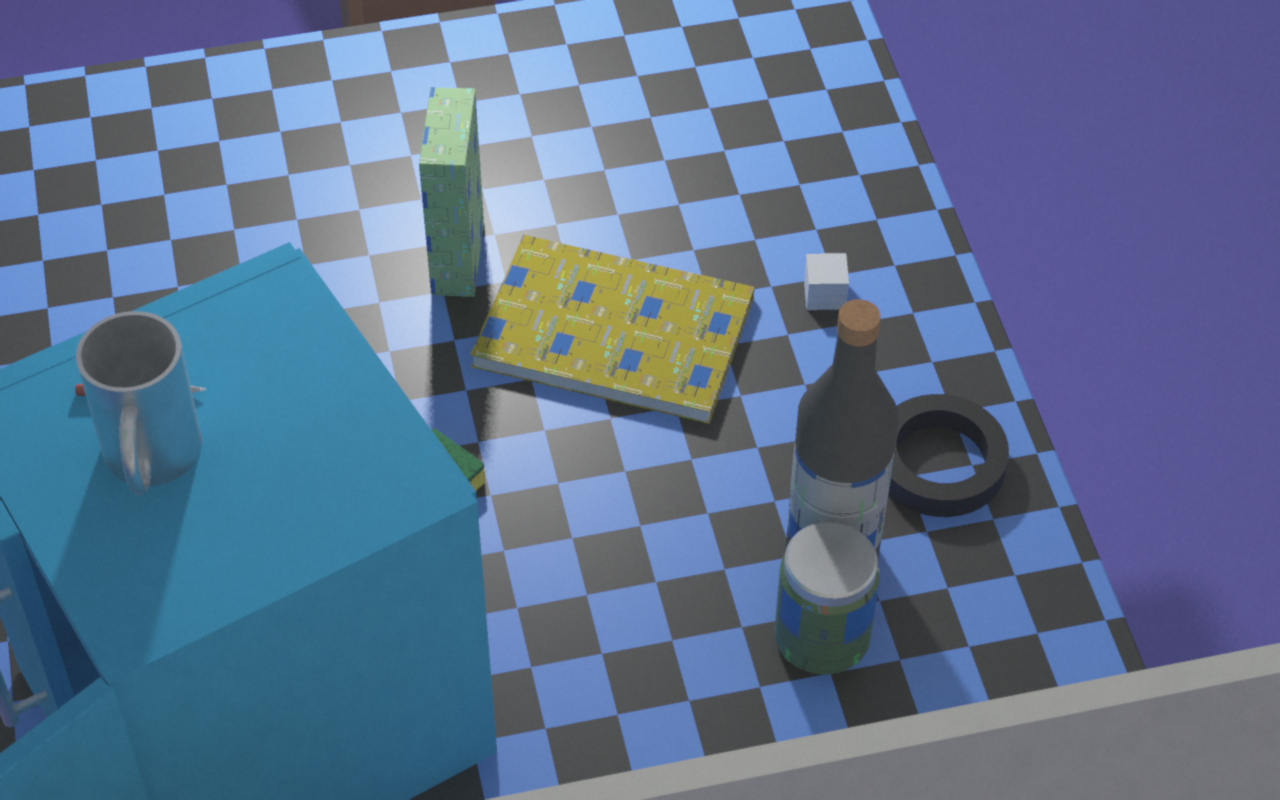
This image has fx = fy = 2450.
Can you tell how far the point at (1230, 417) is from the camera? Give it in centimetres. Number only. 317
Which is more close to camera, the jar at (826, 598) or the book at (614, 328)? jar
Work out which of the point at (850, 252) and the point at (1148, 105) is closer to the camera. point at (850, 252)
